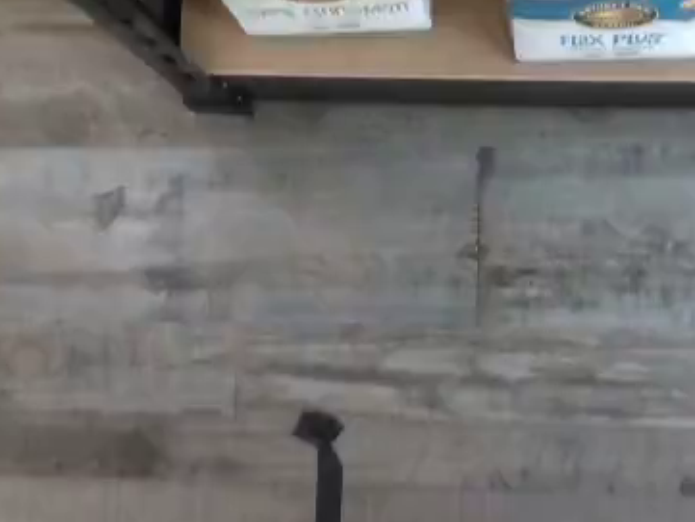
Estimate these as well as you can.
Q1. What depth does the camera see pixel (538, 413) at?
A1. 82.2 cm

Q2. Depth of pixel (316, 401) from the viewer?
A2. 85.7 cm

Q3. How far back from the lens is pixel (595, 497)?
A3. 80.7 cm

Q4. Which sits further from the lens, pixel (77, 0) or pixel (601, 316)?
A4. pixel (601, 316)

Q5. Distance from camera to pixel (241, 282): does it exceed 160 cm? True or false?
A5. false

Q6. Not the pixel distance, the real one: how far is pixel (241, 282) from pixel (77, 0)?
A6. 26.9 cm

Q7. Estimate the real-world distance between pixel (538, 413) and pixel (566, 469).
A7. 4.5 cm

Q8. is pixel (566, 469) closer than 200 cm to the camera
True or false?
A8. true

